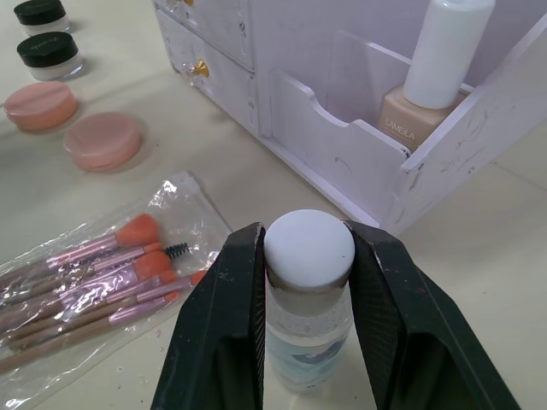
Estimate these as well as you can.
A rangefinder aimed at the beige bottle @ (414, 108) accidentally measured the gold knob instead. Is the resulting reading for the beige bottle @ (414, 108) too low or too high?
too high

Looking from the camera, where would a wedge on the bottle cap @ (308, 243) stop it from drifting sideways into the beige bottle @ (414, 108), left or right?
right

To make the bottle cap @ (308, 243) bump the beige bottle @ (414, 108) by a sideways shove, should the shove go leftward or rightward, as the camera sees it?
rightward

